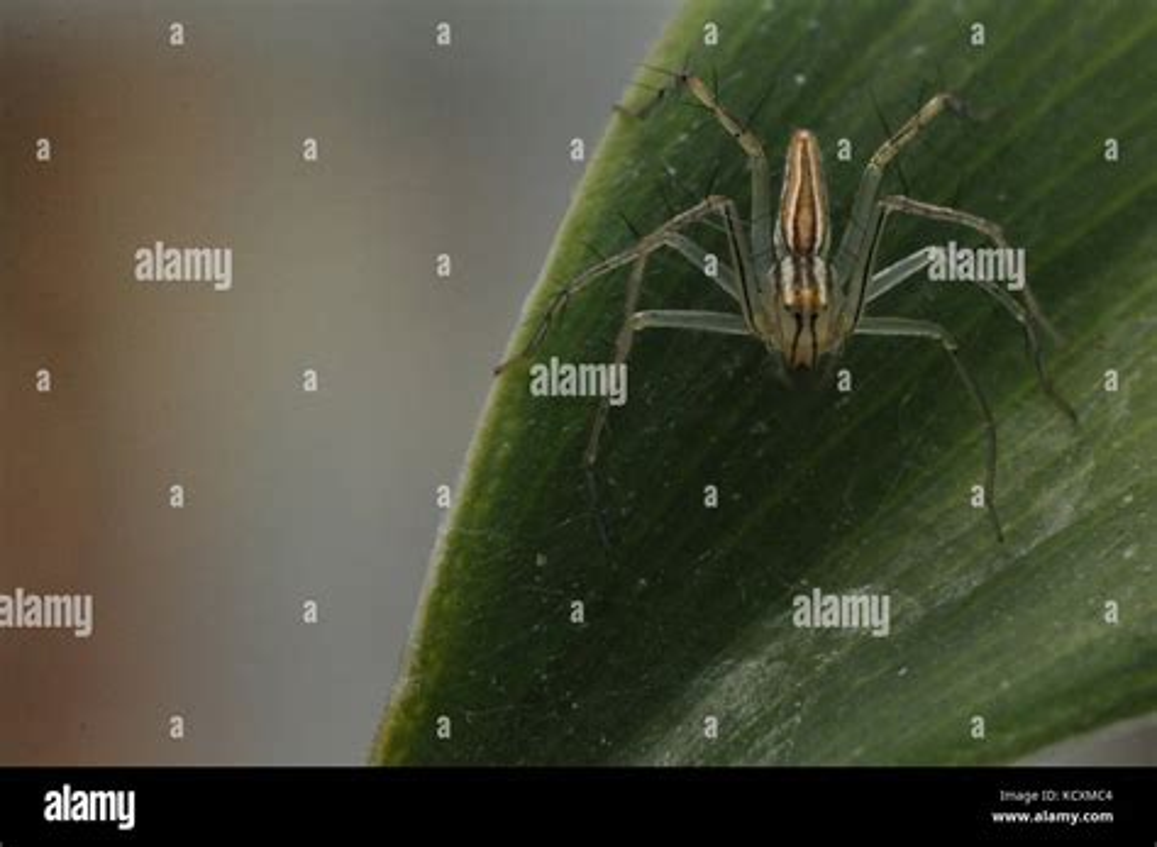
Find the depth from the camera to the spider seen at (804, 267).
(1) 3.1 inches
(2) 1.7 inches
(1) 3.1 inches
